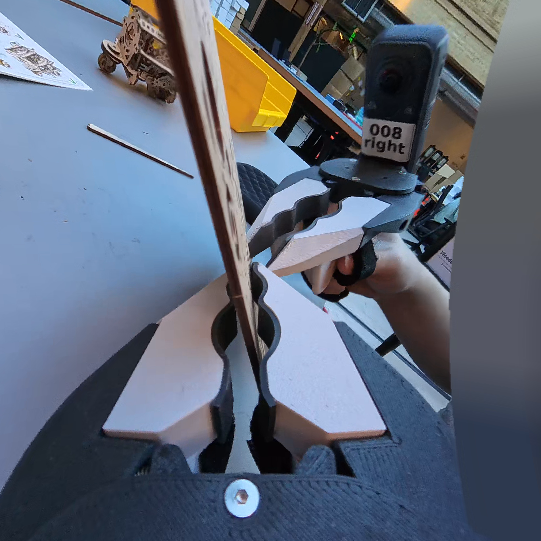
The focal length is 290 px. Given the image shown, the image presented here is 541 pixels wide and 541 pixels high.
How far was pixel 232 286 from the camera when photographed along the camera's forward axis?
0.286 feet

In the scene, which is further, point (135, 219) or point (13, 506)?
point (135, 219)

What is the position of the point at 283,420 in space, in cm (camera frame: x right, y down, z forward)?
(0.3, 3.6, 6.7)

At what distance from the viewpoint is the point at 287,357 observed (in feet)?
0.268

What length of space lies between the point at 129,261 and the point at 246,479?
0.172m

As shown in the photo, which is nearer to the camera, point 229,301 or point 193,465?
point 193,465

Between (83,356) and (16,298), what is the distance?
1.66 inches

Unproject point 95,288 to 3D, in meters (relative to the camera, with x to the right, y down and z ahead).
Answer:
(-0.100, 0.011, 0.160)

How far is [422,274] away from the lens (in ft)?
0.960

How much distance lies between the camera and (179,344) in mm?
84

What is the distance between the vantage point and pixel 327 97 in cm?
271.1

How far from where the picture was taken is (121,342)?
14.8 cm

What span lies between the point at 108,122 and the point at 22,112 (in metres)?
0.082

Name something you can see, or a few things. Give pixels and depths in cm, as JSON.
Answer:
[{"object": "sheet", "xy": [203, 95], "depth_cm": 6.3}, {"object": "part-built wooden vehicle", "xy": [139, 53], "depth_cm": 35.7}, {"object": "grey table", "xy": [52, 284], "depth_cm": 14.6}, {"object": "yellow bin", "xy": [241, 76], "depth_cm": 51.1}, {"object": "thin wooden stick", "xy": [139, 150], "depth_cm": 29.3}]

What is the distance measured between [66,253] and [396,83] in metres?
0.234

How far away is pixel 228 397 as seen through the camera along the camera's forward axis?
0.075 metres

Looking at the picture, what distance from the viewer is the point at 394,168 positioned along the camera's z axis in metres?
0.246

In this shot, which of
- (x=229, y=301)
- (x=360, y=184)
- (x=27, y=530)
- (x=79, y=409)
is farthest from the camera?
(x=360, y=184)
